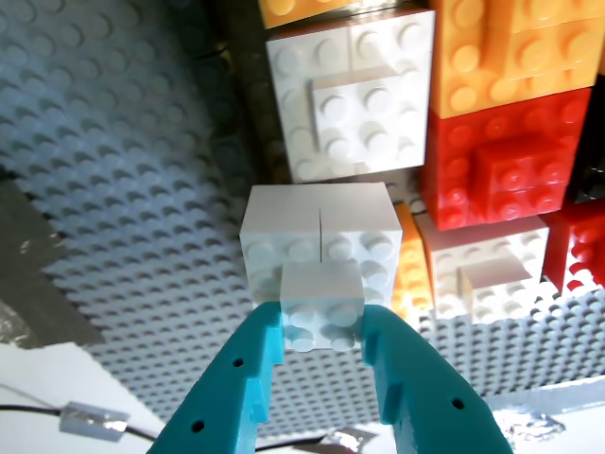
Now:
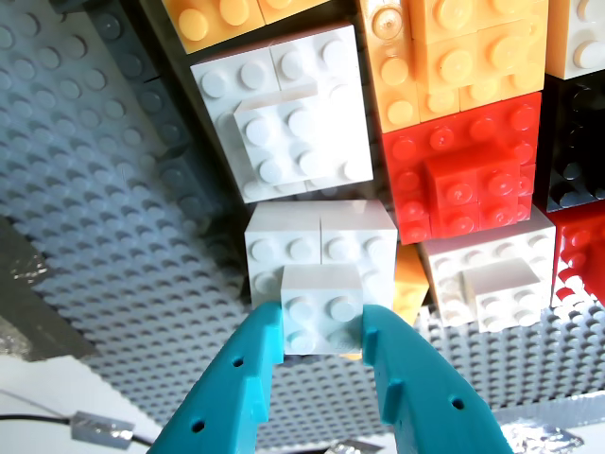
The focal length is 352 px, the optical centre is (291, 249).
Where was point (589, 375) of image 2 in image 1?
[578, 363]
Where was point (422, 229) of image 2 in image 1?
[460, 215]
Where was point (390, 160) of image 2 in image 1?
[444, 145]
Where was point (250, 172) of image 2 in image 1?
[307, 152]
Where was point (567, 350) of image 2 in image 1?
[561, 339]
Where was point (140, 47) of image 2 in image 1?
[206, 19]
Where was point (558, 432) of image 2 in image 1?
[543, 419]
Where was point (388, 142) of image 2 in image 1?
[445, 128]
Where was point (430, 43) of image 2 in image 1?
[515, 33]
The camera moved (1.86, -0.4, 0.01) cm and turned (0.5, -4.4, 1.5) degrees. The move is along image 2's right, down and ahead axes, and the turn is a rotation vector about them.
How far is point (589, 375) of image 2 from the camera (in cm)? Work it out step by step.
In image 1: (578, 363)
Lens distortion: small
Without the rotation = (578, 363) rotated by (-0.5, 4.4, -1.5) degrees = (630, 366)
Disparity in x = 630 − 589 = 41 px
Pixels from centre = 630 − 291 = 339 px
Depth = (focal length × move right − pixels from centre × move ahead) ÷ disparity = (352 × 1.86 − 339 × 0.01) ÷ 41 = (654.72 − 3.39) ÷ 41 = 651.33 ÷ 41 = 15.9 cm
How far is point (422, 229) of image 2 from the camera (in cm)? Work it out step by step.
In image 1: (460, 215)
Lens distortion: small
Without the rotation = (460, 215) rotated by (-0.5, 4.4, -1.5) degrees = (493, 212)
Disparity in x = 493 − 422 = 71 px
Pixels from centre = 493 − 291 = 202 px
Depth = (focal length × move right − pixels from centre × move ahead) ÷ disparity = (352 × 1.86 − 202 × 0.01) ÷ 71 = (654.72 − 2.02) ÷ 71 = 652.7 ÷ 71 = 9.2 cm
